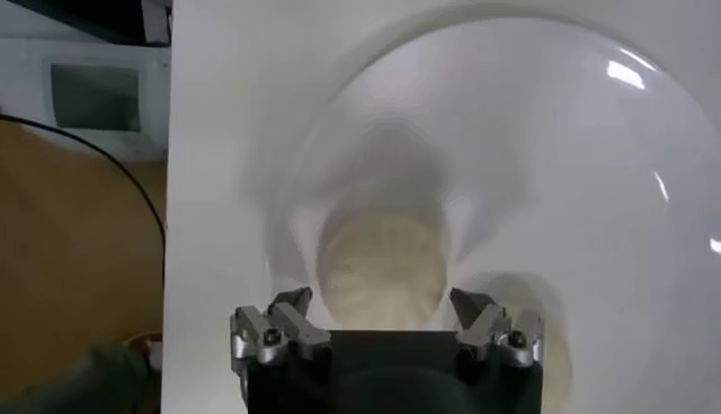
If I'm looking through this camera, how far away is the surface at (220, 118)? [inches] 9.7
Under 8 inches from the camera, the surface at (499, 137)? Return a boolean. false
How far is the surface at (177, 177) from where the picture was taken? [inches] 9.6
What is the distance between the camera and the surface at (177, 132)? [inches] 9.6
